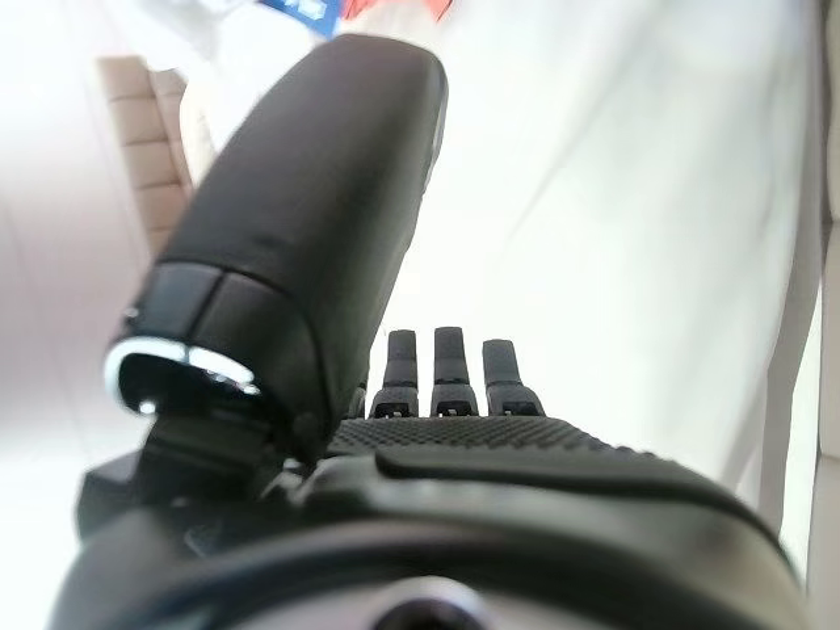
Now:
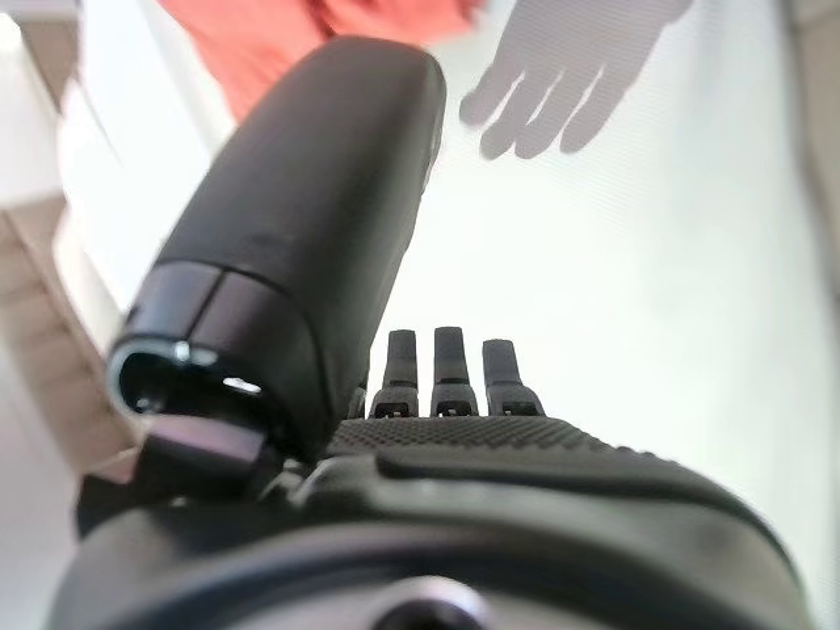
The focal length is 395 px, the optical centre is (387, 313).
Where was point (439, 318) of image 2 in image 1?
[455, 180]
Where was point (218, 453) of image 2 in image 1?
on the gripper
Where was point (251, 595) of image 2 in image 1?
on the gripper
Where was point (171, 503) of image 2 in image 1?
on the gripper
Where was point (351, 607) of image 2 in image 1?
on the gripper
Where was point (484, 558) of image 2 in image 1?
on the gripper
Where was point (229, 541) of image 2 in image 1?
on the gripper
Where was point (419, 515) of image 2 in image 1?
on the gripper
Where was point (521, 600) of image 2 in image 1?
on the gripper
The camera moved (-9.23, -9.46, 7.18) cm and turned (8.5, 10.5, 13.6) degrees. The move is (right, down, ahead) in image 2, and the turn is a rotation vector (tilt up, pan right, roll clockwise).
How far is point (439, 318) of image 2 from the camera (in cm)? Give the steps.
Same point in image 1: (455, 180)
Lens distortion: small
Corrected for the turn = (455, 180) rotated by (-8.5, -10.5, -13.6) degrees = (357, 240)
Shift in x = 357 - 439 = -82 px
Pixels from centre = 357 - 387 = -30 px
Depth = (focal length × move right - pixels from centre × move ahead) / shift = (395 × (-9.23) - (-30) × 7.18) / (-82) = (-3645.85 - (-215.4)) / (-82) = -3430.45 / (-82) = 41.8 cm
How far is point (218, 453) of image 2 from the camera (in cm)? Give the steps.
Same point in image 1: it moves with the camera, so can't triangulate
Estimated depth ≈ 4.8 cm
